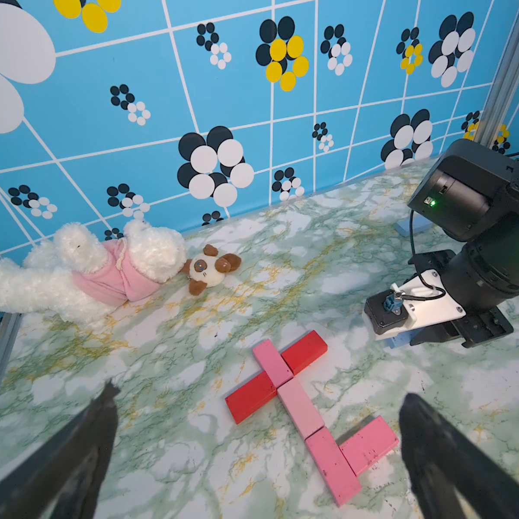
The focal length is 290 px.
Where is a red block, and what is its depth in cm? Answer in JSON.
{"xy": [257, 392], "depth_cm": 37.2}
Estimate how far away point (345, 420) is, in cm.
35.2
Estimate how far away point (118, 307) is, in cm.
50.8
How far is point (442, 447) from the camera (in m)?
0.074
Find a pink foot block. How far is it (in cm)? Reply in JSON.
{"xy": [375, 440], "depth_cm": 32.2}
